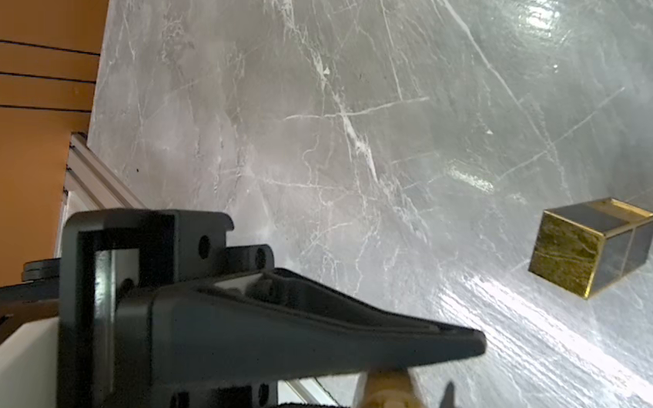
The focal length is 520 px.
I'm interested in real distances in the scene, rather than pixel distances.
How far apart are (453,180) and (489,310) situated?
0.228ft

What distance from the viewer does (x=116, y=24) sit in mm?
627

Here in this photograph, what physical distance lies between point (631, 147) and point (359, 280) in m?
0.190

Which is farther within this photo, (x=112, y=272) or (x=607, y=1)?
(x=607, y=1)

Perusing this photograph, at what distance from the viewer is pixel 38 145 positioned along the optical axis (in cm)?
70.6

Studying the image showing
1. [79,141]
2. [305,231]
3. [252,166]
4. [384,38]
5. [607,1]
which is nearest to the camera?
[607,1]

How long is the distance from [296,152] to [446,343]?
0.900 feet

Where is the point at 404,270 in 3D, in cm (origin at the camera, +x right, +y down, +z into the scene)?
(5.0, 3.7, 32.5)

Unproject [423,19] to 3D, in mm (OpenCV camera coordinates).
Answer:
(60, -105, 302)

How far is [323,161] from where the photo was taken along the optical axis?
1.224 feet

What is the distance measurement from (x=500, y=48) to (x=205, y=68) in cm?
30.2

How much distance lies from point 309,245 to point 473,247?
0.138 metres

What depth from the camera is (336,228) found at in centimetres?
36.8

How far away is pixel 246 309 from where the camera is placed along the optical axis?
0.439 ft

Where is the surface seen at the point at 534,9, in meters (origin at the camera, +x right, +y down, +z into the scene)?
(0.109, -0.095, 0.250)

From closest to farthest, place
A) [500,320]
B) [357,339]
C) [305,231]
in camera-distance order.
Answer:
[357,339], [500,320], [305,231]

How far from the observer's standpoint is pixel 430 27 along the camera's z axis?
29.9cm

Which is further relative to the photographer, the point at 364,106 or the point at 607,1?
the point at 364,106

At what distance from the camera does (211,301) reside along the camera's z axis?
0.134 metres

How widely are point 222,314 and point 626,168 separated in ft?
0.624

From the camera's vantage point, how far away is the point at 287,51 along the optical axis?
39.8cm

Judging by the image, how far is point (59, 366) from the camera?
14.1 cm

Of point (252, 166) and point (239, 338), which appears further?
point (252, 166)
